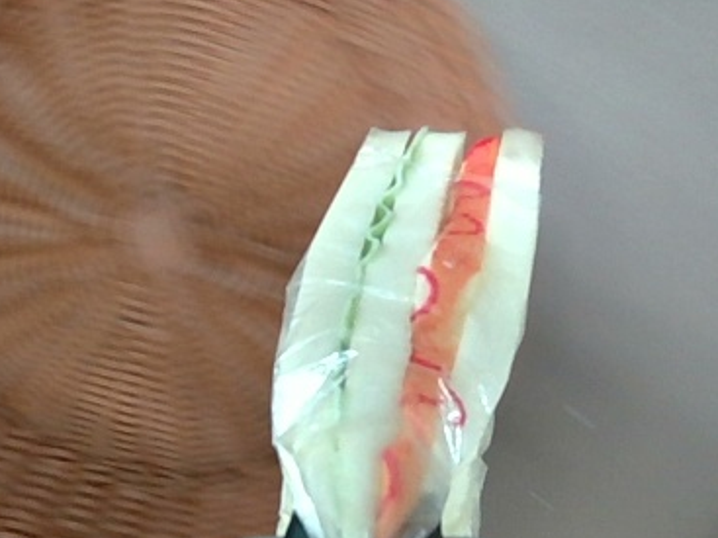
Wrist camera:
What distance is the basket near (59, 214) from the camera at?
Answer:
The depth is 33 centimeters.
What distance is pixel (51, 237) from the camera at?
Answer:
The depth is 33 centimeters.
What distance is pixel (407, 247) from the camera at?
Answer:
The depth is 16 centimeters.
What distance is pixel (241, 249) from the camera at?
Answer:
The depth is 32 centimeters.
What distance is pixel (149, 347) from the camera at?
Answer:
The depth is 33 centimeters.
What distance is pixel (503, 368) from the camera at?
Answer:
The depth is 14 centimeters.
